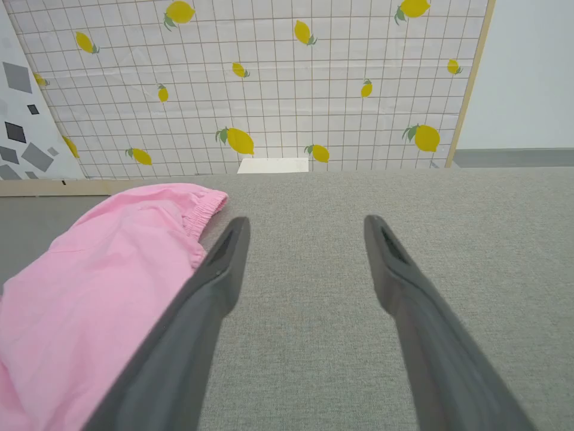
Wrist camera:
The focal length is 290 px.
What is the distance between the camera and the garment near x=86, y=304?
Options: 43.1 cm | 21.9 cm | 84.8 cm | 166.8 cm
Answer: 21.9 cm
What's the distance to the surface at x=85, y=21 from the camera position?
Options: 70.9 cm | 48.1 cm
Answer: 70.9 cm
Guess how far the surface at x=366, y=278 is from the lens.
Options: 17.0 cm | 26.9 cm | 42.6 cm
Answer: 26.9 cm
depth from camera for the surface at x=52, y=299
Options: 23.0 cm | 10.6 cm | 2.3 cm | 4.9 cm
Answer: 23.0 cm
